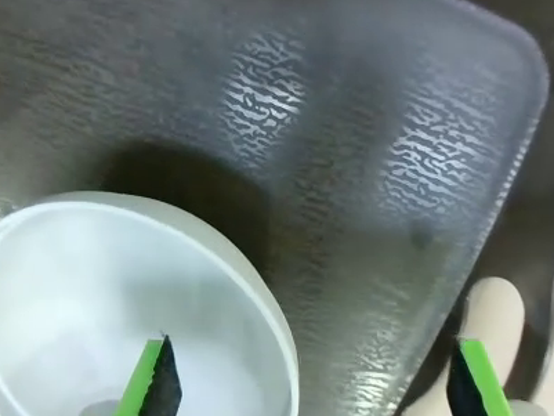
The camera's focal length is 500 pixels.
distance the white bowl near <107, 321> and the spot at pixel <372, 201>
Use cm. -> My estimate is 10.3 cm.
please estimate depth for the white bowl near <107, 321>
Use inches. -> That's 6.6 in.
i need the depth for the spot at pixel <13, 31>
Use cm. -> Estimated at 16.3 cm.
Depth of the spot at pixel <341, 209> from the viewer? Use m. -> The camera is 0.173 m from the spot at pixel <341, 209>.
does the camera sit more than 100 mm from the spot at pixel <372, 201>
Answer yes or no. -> yes
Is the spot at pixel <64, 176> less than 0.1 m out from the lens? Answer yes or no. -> no
